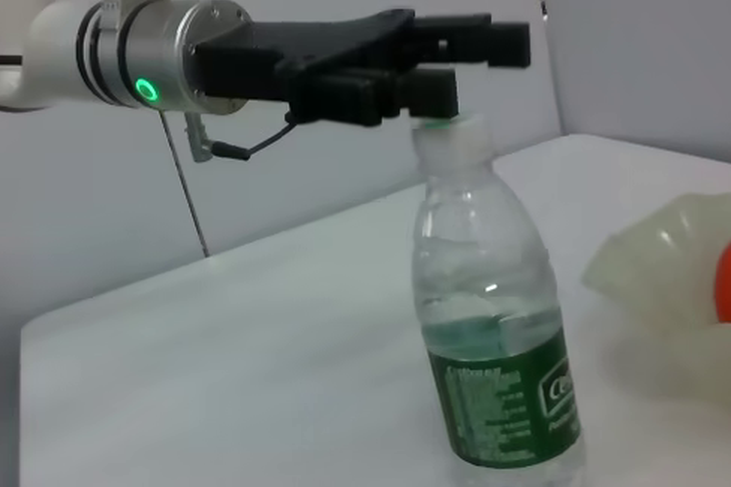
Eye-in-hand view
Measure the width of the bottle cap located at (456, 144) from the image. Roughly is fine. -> about 2 centimetres
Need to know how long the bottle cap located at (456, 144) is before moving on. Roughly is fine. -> about 3 centimetres
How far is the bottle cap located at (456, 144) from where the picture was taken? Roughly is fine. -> about 37 centimetres
